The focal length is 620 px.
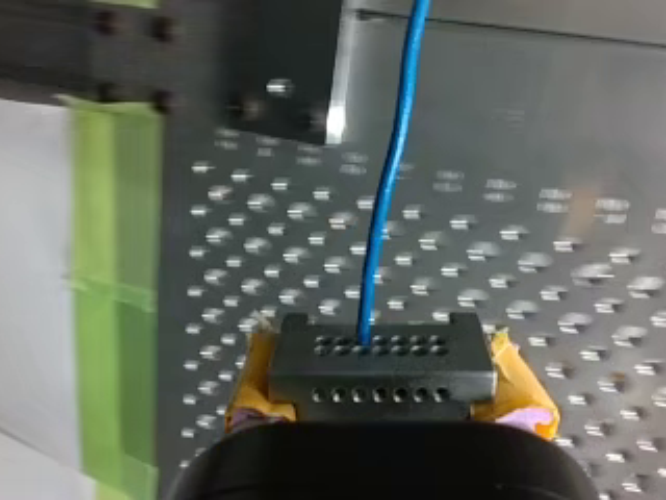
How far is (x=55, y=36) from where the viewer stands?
304mm

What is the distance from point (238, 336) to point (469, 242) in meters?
0.123

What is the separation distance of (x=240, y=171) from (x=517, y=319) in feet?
0.437

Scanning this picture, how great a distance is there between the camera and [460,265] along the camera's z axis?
0.814 ft

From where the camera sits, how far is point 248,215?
28.1 centimetres

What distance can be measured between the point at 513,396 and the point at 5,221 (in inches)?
12.28

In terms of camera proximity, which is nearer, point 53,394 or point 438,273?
point 438,273

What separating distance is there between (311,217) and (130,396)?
6.03 inches

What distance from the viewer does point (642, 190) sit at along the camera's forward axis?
215 millimetres

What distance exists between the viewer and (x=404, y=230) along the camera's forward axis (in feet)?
0.833

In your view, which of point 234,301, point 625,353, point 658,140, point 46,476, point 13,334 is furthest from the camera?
point 46,476

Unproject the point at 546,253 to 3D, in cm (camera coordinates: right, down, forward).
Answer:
(8.1, 0.1, 23.3)

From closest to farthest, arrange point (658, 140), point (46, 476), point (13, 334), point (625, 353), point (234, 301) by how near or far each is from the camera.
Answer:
point (658, 140)
point (625, 353)
point (234, 301)
point (13, 334)
point (46, 476)

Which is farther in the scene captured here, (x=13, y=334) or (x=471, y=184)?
(x=13, y=334)

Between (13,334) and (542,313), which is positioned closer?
(542,313)

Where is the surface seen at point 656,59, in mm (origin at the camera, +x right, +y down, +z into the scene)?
(106, -62, 203)

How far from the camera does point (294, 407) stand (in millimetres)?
113

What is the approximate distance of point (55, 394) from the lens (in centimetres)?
36.5

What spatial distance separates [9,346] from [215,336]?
14.2 cm

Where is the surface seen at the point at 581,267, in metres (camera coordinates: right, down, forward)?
(0.093, 0.007, 0.229)

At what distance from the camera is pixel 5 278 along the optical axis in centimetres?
35.4

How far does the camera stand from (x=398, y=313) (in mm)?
265

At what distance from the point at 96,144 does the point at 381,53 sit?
147mm
